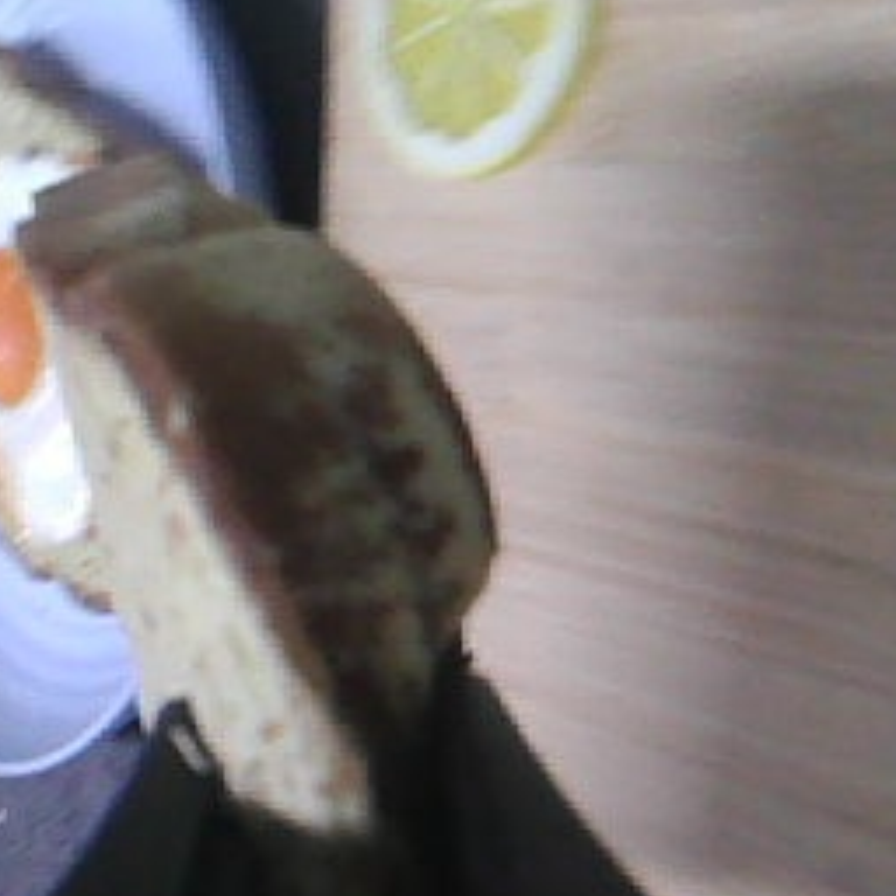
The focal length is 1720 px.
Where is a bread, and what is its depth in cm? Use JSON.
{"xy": [292, 502], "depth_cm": 10.0}
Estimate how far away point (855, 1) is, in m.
0.242
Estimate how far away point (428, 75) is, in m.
0.308
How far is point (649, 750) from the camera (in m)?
0.264
